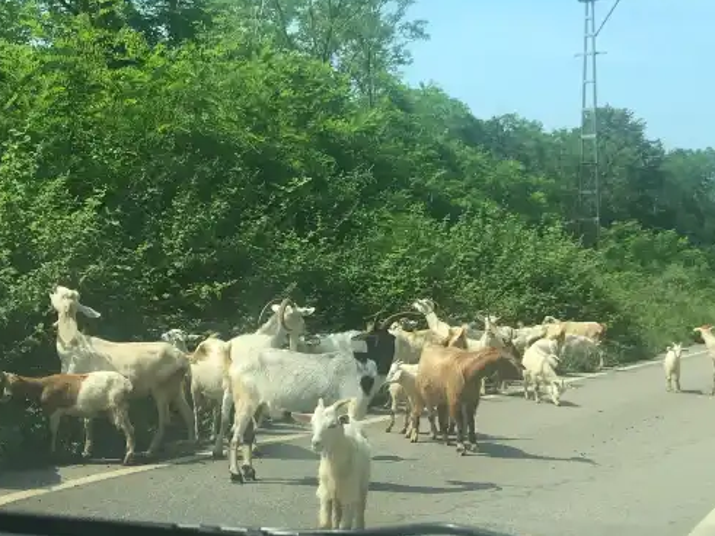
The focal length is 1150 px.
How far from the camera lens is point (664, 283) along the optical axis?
145 ft

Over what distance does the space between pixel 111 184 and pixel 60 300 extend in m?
5.00

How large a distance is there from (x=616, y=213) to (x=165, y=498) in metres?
41.1

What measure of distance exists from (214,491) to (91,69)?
9.82 meters

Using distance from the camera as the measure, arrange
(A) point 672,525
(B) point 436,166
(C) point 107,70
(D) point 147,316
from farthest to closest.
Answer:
(B) point 436,166 > (C) point 107,70 > (D) point 147,316 > (A) point 672,525

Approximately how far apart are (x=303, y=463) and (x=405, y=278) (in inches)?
384

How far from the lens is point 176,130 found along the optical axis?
56.8 ft

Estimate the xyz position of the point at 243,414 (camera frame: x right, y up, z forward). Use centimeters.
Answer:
(-98, -127, 997)

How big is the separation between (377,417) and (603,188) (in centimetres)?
3485

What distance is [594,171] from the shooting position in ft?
131

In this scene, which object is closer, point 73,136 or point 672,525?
point 672,525

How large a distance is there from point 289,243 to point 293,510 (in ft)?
30.5

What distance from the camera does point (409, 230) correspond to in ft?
77.0

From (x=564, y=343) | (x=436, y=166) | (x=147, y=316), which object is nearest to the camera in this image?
(x=147, y=316)

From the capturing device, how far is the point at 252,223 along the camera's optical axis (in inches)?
664

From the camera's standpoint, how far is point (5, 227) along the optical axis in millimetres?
12342

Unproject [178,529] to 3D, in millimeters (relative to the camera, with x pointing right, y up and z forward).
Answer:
(-543, -793, 3492)

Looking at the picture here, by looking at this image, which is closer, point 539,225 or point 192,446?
point 192,446

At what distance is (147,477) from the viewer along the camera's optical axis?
31.5ft

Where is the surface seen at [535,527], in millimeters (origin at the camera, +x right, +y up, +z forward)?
(1220, -1786, 7936)

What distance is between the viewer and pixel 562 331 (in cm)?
2233

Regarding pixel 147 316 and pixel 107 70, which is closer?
pixel 147 316

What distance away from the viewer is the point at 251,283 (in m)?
15.9
